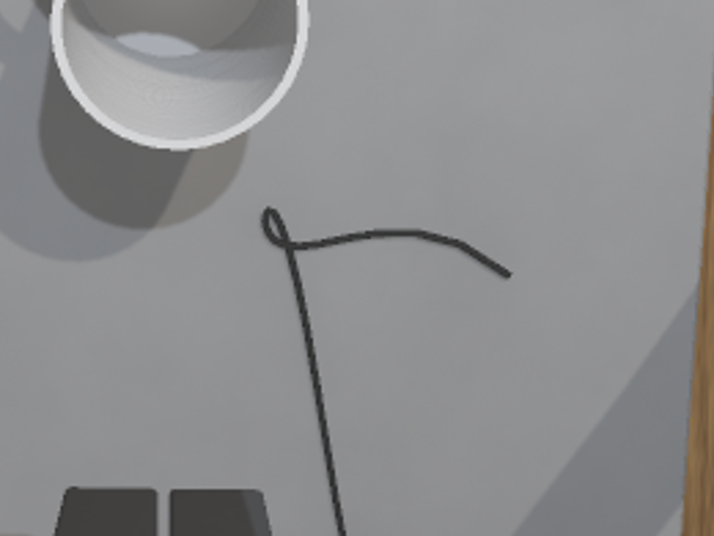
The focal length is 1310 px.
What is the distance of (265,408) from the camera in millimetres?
546

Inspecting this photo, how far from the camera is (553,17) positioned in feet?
1.627

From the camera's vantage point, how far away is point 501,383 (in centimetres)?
55.8

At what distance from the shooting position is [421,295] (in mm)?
535

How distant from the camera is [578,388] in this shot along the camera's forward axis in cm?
56.5

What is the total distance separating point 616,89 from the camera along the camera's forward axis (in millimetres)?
511
